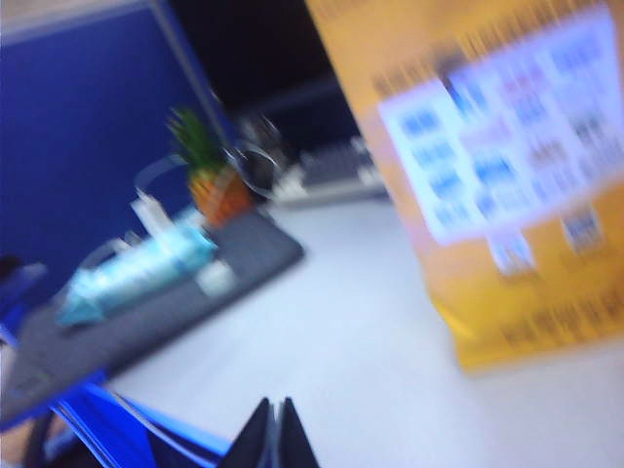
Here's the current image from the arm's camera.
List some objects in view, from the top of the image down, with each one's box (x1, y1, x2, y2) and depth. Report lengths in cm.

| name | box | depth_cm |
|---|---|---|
| yellow package | [307, 0, 624, 369] | 23.2 |
| black monitor | [170, 0, 358, 150] | 68.9 |
| pineapple | [168, 108, 252, 227] | 81.2 |
| keyboard | [274, 137, 385, 205] | 74.6 |
| white cable | [222, 142, 282, 201] | 83.1 |
| white cable | [135, 154, 187, 196] | 95.2 |
| white cable | [205, 165, 237, 222] | 81.7 |
| light blue tissue pack | [57, 223, 215, 326] | 62.3 |
| white cable | [52, 238, 131, 301] | 84.6 |
| white cable | [108, 389, 214, 468] | 47.2 |

